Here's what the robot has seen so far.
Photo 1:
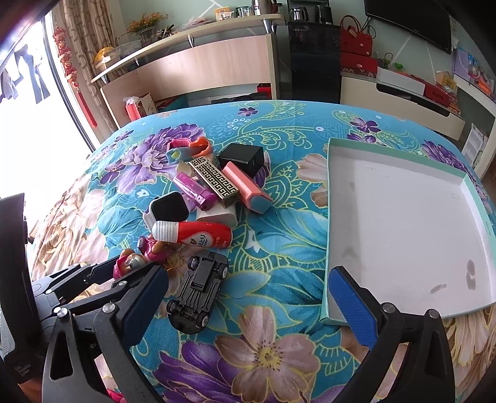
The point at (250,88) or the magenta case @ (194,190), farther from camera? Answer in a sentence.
The point at (250,88) is deeper.
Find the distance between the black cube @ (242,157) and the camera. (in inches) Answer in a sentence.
I'd say 9.4 in.
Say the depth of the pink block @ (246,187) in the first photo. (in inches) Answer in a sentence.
It's 7.3 in away.
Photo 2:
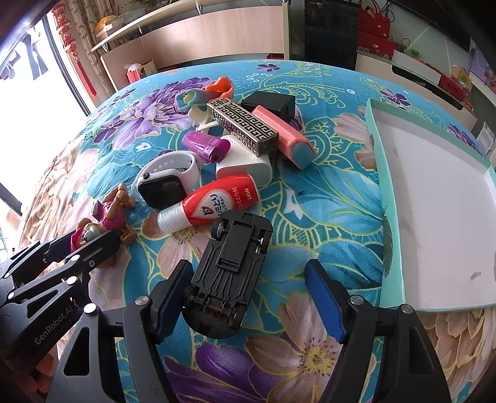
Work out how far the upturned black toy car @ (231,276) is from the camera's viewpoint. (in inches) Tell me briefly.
Roughly 3.8 in.
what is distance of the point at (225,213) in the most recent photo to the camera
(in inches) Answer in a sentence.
It's 4.5 in away.
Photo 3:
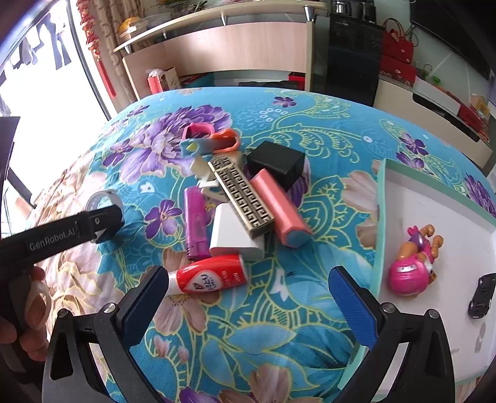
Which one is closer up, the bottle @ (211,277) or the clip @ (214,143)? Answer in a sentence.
The bottle is closer.
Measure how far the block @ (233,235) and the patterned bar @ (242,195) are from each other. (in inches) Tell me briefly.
~1.2 in
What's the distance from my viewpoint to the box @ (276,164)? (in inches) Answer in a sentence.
It's 7.1 in away.
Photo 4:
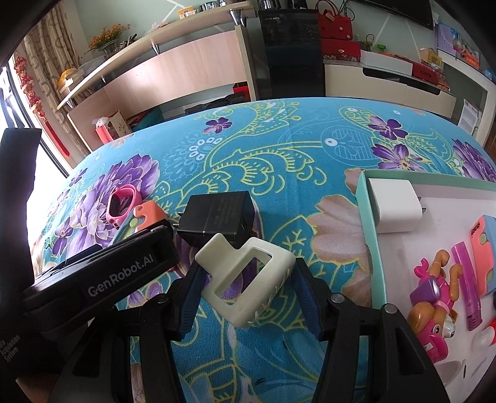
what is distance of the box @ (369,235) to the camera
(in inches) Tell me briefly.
About 4.2 in.
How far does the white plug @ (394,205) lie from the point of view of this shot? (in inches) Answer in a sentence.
The depth is 4.2 in.
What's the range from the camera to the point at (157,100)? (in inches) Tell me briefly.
Depth: 45.7 in.
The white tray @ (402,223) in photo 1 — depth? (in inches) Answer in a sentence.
I'd estimate 6.5 in.
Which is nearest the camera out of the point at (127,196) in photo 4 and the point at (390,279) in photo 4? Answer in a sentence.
The point at (390,279) in photo 4 is the nearer one.
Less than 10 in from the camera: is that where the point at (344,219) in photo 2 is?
yes
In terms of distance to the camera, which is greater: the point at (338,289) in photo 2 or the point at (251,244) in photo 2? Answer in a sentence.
I'd go with the point at (251,244) in photo 2.
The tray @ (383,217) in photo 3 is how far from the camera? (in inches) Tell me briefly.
About 5.2 in from the camera.
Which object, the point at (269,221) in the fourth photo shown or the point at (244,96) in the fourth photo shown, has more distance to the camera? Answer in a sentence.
The point at (244,96) in the fourth photo shown is farther.
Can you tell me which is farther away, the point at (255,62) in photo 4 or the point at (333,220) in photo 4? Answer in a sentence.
That's the point at (255,62) in photo 4.
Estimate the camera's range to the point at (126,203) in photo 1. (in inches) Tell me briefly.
9.9 in, roughly.
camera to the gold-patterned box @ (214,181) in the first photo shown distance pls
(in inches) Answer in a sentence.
The camera is 7.6 in from the gold-patterned box @ (214,181) in the first photo shown.
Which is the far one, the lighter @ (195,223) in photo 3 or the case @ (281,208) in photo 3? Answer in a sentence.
That would be the lighter.
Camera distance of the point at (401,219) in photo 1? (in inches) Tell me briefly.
Looks like 6.6 in.
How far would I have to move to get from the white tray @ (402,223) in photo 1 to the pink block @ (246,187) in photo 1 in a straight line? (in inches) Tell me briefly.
Estimated: 7.3 in.
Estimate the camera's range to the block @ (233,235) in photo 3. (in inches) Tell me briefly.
About 5.6 in.
